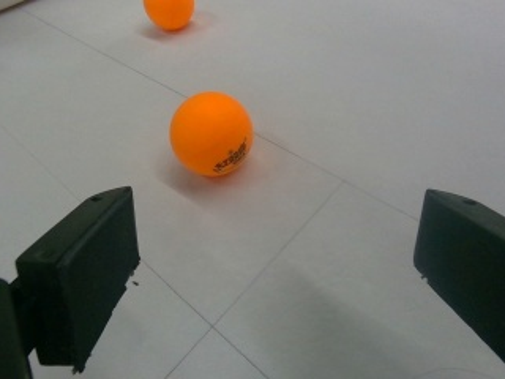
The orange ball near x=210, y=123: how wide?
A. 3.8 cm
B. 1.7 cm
A

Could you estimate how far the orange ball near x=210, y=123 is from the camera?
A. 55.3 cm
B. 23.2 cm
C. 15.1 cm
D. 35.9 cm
C

